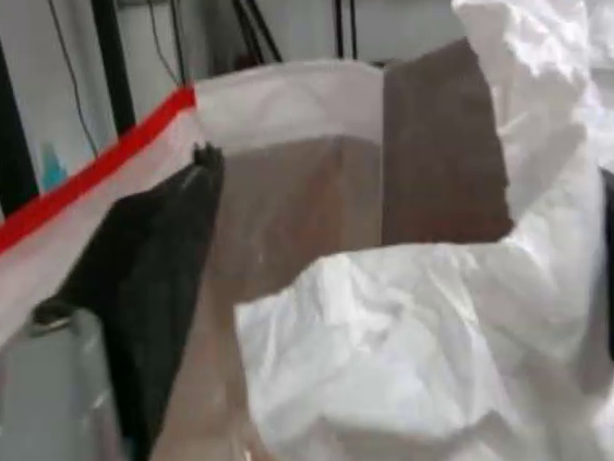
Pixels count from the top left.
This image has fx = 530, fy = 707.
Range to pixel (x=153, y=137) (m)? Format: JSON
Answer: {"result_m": 0.213}
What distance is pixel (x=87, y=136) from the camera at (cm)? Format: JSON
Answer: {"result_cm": 122.2}
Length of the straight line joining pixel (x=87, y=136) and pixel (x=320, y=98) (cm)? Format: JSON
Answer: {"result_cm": 110.8}
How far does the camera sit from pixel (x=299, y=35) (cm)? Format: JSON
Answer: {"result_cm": 279.2}
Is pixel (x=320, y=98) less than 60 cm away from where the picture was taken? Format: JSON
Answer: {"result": true}
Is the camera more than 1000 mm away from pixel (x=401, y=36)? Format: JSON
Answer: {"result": true}
